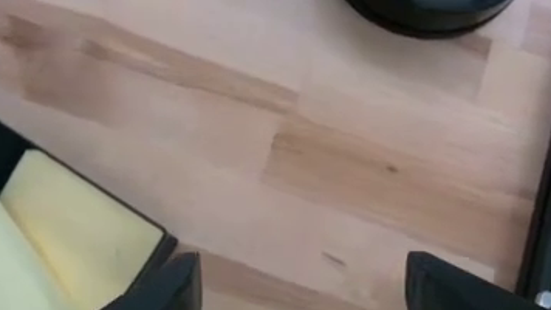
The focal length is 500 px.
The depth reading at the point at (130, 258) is two hundred thirty-three millimetres.
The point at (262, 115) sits two hundred eighty-five millimetres from the camera.
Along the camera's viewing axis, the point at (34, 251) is two hundred twenty-nine millimetres out.
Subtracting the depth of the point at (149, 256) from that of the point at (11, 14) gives fifty-four millimetres.
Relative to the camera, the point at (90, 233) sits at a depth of two hundred thirty-four millimetres.
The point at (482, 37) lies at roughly three hundred nine millimetres from the camera.
